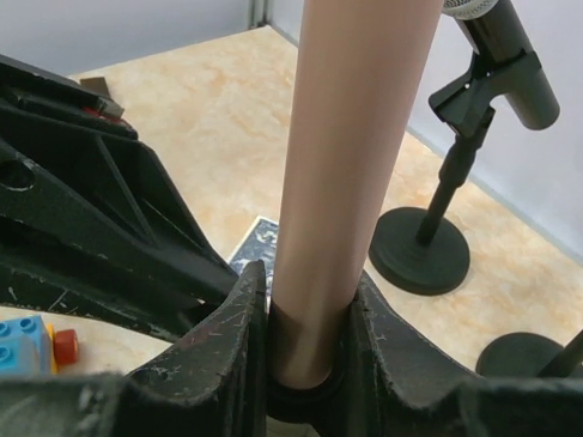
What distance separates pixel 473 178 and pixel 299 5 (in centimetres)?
38.1

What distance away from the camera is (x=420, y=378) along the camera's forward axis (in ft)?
0.239

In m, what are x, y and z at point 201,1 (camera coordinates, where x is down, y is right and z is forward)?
(-0.333, -0.137, 0.797)

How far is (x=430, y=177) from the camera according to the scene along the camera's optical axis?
2.070 feet

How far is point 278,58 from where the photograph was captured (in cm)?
77.2

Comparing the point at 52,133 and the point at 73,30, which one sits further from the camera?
the point at 73,30

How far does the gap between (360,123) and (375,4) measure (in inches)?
0.71

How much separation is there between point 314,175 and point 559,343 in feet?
1.625

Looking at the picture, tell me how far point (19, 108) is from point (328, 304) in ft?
0.360

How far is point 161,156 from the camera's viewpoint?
1.964ft

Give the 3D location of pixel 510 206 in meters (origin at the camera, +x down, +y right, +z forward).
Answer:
(-0.015, 0.273, 0.625)

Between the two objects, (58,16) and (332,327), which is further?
(58,16)

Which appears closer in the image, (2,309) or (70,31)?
(2,309)

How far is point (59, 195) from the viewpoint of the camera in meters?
0.142

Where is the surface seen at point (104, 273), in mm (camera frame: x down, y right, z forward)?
(16, -55, 159)

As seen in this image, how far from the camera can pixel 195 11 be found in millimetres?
801

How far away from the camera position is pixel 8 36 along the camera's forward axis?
65.5 centimetres

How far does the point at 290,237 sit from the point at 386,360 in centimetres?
3.0

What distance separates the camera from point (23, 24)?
65.8 centimetres

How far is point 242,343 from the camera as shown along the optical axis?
9.1cm

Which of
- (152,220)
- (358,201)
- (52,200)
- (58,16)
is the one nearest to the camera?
(358,201)

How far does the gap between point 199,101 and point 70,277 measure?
0.552 m

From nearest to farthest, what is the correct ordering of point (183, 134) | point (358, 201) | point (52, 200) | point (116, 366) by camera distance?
point (358, 201) < point (52, 200) < point (116, 366) < point (183, 134)
